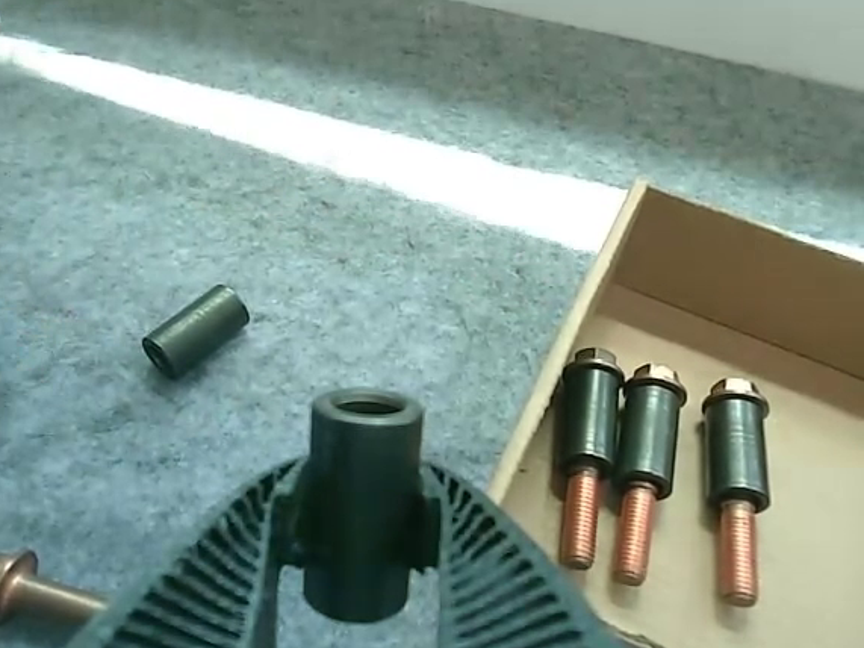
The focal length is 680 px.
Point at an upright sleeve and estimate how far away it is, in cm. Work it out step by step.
Location: (366, 438)
Edges: (361, 388), (361, 621)
Size in pixels = 621 - 388 = 233 px
True size ≈ 3.9 cm
Distance = focal length * true size / size in pixels = 680 * 3.9 / 233 = 11.4 cm
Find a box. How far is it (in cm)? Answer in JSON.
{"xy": [745, 286], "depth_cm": 25.4}
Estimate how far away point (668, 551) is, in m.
0.211
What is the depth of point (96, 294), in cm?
25.5
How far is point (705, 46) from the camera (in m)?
0.399
